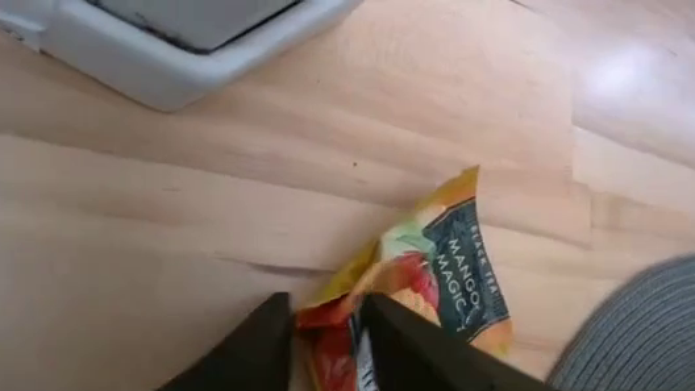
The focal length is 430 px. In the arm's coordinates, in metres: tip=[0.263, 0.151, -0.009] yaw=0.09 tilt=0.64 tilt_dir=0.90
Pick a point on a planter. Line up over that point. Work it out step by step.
Planter: pixel (170, 38)
Going straight down, the gripper lands at: (331, 315)
Error right in the picture ≈ -0.046 m
Error up in the picture ≈ 0.051 m
Picture right, in the arm's axes = (cos(yaw), sin(yaw)) = (cos(0.09), sin(0.09)) = (0.996, 0.090)
Picture up, in the arm's axes = (-sin(yaw), cos(yaw)) = (-0.090, 0.996)
Move = error right × picture right + error up × picture up = -0.046 × (0.996, 0.090) + 0.051 × (-0.090, 0.996) = (-0.050, 0.047) m
Target = tip + move = (0.263, 0.151) + (-0.050, 0.047) = (0.213, 0.198) m
Length of the move = √((-0.050)² + 0.047²) = 0.069 m
Lined up already (within 0.02 m)? 0.069 ≥ 0.02, so no
